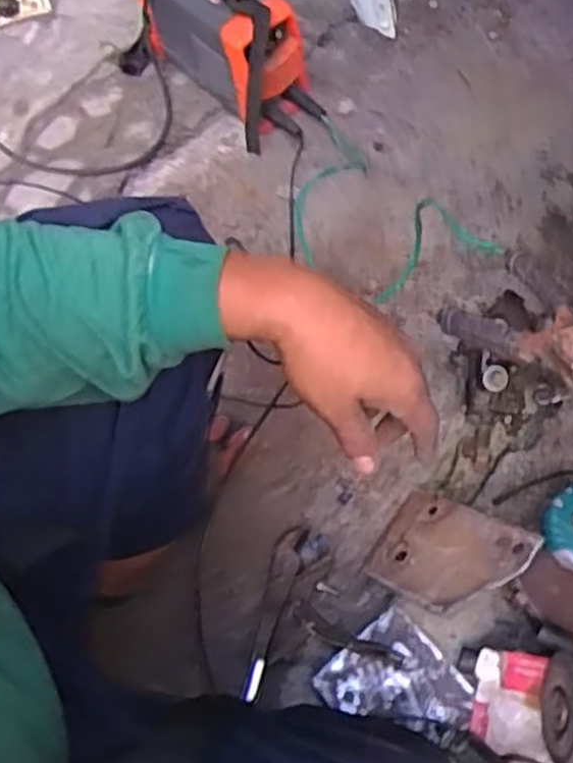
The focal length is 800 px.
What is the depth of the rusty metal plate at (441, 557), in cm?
81.6
